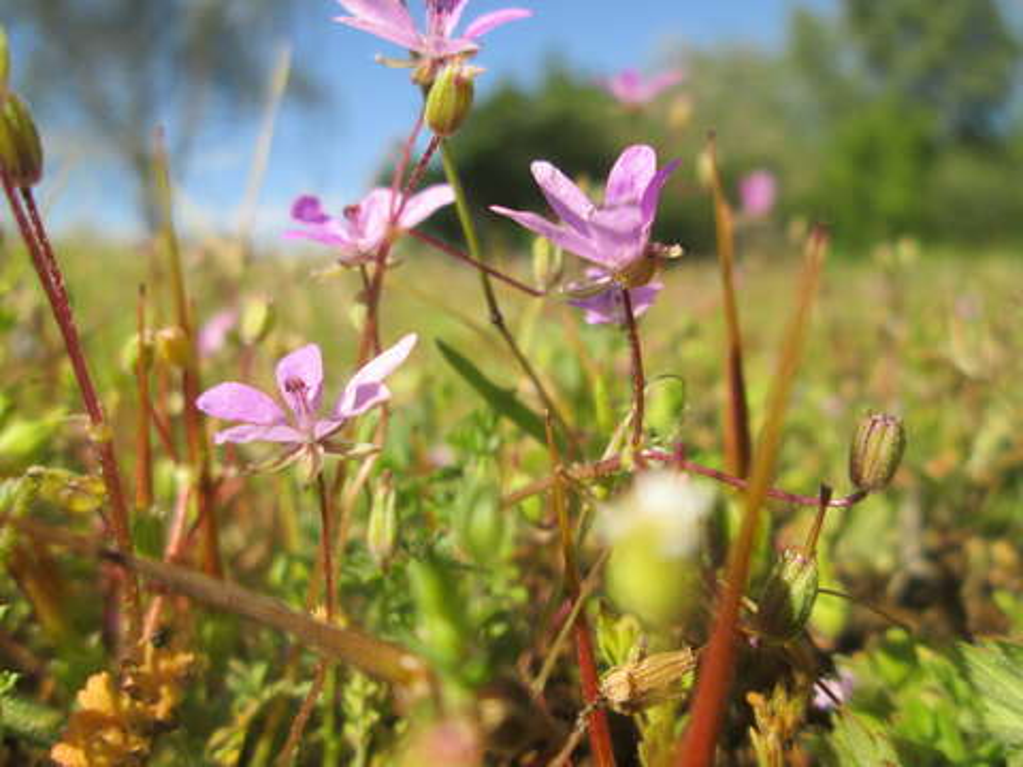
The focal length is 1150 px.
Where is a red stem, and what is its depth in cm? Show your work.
Location: (636, 369)
Opposite edges: (627, 288), (640, 457)
Apparent size = √((640 - 627)² + (457 - 288)²) = 169 px
Actual size ≈ 1.0 cm
Depth = focal length × actual size / apparent size = 1150 × 1.0 / 169 = 6.8 cm
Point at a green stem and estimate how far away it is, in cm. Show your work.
Location: (491, 288)
Opposite edges: (442, 141), (570, 439)
Apparent size = √((570 - 442)² + (439 - 141)²) = 324 px
Actual size ≈ 2.4 cm
Depth = focal length × actual size / apparent size = 1150 × 2.4 / 324 = 8.5 cm
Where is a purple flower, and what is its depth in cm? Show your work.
Location: (301, 405)
Opposite edges: (214, 437), (414, 344)
Apparent size = √((414 - 214)² + (437 - 344)²) = 221 px
Actual size ≈ 1.4 cm
Depth = focal length × actual size / apparent size = 1150 × 1.4 / 221 = 7.3 cm
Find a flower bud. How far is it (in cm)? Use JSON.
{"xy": [657, 548], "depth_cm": 5.1}
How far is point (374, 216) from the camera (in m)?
0.085
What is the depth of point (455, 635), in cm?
5.2
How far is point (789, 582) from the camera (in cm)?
6.8
